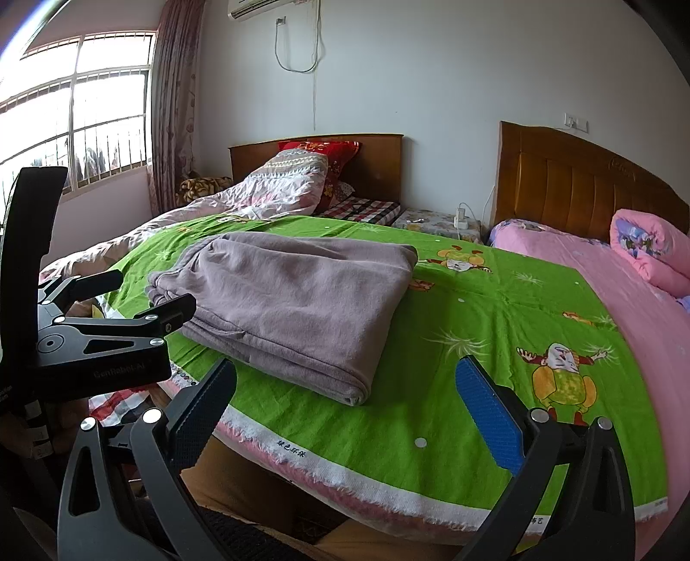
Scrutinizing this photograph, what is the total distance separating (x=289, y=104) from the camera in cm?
172.6

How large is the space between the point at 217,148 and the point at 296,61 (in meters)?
1.170

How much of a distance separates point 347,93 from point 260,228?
151.8 cm

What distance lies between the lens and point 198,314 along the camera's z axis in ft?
0.834

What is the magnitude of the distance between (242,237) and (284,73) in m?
2.045

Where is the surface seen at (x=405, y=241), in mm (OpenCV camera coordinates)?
(134, -102, 584)

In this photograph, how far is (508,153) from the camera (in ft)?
3.951

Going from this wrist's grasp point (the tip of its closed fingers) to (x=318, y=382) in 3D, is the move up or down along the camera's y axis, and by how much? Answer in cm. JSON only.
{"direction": "down", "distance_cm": 4.3}

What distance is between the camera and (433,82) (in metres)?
1.271

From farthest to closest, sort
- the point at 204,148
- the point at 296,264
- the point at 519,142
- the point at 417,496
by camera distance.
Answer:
the point at 204,148
the point at 519,142
the point at 296,264
the point at 417,496

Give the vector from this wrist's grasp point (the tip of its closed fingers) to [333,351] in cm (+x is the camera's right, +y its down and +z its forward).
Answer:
(-1.1, 2.0, 9.7)

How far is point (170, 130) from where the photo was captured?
175.0 centimetres

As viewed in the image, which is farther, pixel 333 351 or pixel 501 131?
pixel 501 131

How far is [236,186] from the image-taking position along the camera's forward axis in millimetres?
1616

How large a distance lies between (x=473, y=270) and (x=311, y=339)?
1.186 ft

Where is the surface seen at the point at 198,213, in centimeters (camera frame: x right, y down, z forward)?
(-85.0, -42.2, 134.7)

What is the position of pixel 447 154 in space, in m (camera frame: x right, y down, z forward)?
(0.655, -0.840, 1.469)

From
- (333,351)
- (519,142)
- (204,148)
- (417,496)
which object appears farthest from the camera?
(204,148)

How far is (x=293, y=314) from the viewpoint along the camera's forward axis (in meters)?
0.263

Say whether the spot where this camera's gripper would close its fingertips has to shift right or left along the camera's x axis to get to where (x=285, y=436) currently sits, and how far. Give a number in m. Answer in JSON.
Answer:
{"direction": "left", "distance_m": 0.051}

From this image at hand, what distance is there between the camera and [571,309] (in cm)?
34.4

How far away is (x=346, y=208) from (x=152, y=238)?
1137mm

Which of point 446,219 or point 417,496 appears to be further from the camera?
point 446,219

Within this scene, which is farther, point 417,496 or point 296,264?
point 296,264

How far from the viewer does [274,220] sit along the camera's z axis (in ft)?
2.286

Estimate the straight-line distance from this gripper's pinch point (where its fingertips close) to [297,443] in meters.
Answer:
0.115

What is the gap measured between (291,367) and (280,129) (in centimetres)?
216.8
